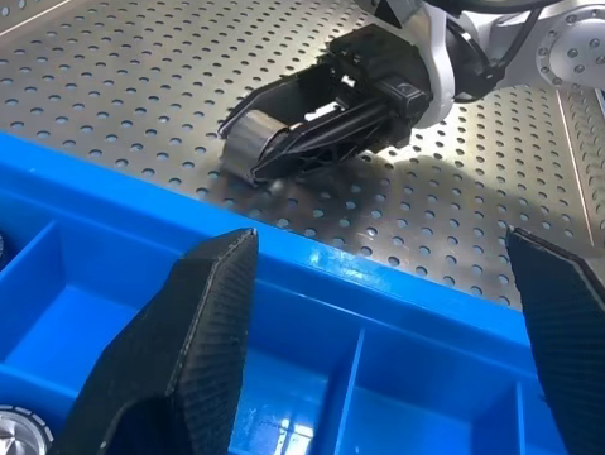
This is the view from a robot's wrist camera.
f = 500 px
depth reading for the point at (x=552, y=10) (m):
0.254
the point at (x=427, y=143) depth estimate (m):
0.335
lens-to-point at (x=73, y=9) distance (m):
0.357
